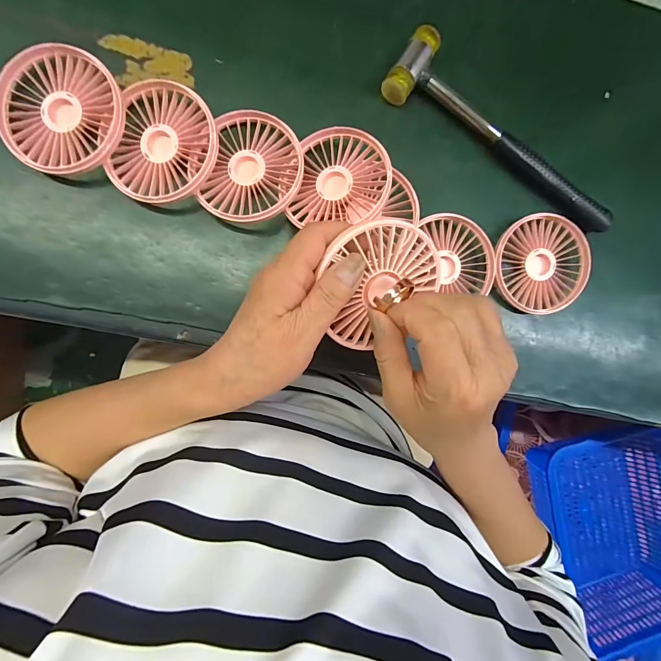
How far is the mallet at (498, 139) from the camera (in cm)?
32.5
